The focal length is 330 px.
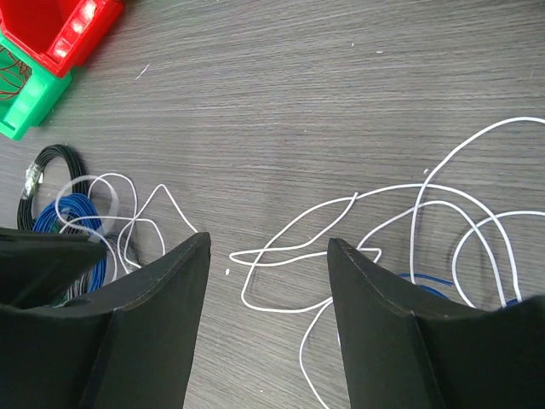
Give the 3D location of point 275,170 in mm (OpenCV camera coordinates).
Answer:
(1, -27, 267)

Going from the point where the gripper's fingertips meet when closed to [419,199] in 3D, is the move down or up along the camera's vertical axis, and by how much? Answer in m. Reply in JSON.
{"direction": "up", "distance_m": 0.021}

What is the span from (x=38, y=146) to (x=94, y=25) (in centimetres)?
20.4

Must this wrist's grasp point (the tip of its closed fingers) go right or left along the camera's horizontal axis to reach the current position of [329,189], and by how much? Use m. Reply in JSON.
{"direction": "right", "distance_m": 0.044}

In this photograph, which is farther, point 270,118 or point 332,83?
point 270,118

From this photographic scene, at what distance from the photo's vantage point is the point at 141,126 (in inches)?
13.97

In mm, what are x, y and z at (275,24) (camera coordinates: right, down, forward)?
(1, -151, 278)

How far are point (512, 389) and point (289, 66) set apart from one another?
264 mm

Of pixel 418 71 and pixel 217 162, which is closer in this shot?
pixel 418 71

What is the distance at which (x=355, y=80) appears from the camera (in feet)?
0.78

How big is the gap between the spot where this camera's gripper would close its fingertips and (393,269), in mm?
108

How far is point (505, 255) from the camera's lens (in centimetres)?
18.6

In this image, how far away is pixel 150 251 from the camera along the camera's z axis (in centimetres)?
33.3

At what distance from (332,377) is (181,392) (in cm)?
15.6

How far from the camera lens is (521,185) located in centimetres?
18.5

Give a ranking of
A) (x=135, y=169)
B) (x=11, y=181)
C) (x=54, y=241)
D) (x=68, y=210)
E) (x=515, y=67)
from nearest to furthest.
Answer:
(x=515, y=67)
(x=54, y=241)
(x=135, y=169)
(x=68, y=210)
(x=11, y=181)

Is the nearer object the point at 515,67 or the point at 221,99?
the point at 515,67

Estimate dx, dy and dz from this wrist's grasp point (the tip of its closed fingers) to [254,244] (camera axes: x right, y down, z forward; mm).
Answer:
(-13, 15, 122)

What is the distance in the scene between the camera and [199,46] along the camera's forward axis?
32.0 centimetres

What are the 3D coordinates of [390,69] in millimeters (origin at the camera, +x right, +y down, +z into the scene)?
(80, -92, 227)

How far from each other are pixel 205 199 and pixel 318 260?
0.12 metres

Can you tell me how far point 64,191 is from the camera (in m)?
0.38

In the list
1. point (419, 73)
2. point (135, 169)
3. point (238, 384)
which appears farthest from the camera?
point (135, 169)

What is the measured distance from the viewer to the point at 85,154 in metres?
0.41

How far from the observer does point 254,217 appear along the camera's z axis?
0.897 feet

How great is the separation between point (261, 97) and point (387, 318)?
0.24m

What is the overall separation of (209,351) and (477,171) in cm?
24.7
